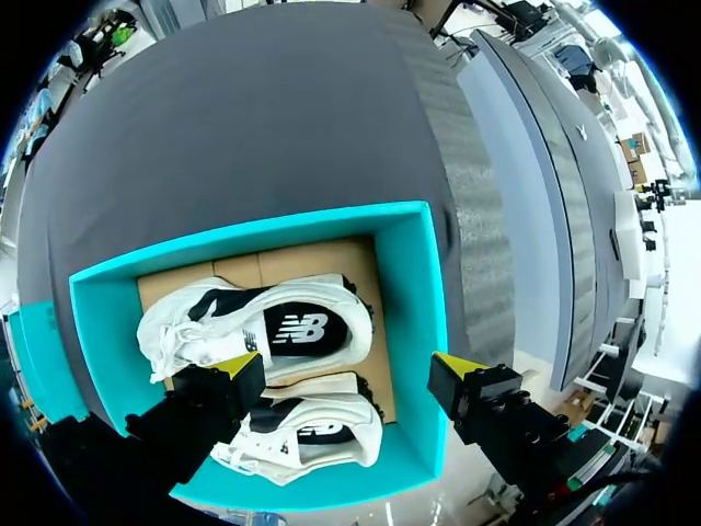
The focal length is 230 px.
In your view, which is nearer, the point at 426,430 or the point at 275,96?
the point at 426,430

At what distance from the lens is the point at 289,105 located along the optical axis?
0.274 m

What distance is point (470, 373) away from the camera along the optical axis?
75 mm

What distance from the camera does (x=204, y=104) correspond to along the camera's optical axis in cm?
24.9

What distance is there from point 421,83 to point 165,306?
1.726 feet

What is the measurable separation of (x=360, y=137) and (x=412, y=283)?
0.739ft

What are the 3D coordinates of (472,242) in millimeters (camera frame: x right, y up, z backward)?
(194, 41, -324)

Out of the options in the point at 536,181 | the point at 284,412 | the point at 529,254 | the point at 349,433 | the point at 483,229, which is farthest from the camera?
the point at 529,254

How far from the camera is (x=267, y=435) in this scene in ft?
0.602

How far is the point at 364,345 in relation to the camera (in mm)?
166

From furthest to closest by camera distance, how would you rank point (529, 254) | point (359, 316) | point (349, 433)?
point (529, 254), point (349, 433), point (359, 316)

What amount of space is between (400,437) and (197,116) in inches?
22.52

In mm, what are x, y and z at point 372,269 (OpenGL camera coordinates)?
(31, 0, -292)

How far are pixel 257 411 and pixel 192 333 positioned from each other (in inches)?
4.45

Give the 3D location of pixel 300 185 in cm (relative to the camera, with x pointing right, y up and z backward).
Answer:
(-6.2, 10.7, -28.0)

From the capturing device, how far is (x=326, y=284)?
213 mm

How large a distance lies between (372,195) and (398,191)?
3.8cm

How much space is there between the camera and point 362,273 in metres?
0.289

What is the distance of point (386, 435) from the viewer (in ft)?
0.880

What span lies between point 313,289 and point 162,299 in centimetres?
19.1

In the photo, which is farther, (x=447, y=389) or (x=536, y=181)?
(x=536, y=181)

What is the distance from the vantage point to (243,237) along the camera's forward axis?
0.495ft

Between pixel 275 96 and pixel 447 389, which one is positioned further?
pixel 275 96
